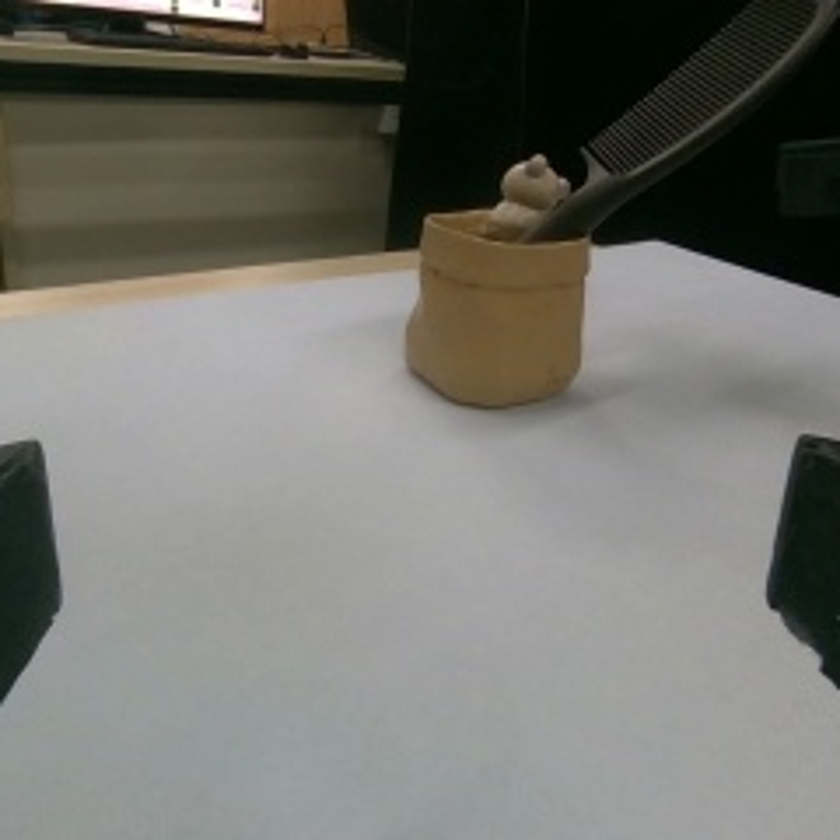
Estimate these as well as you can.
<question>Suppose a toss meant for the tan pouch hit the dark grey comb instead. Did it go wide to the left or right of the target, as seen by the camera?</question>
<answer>right</answer>
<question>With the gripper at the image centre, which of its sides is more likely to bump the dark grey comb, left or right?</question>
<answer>right</answer>
